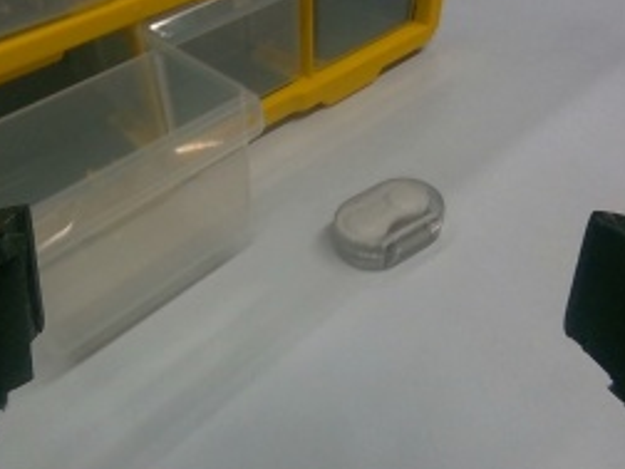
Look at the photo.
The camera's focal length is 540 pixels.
Suppose two copies of the drawer at pixel (100,177) slid sideways at the same speed in opposite directions. Which way, right or left, is the one that exits the photo last going?
Right

Suppose the image is cut down the middle and the two halves trade places. Would the part of the drawer at pixel (100,177) then sit in the left-hand half?
No

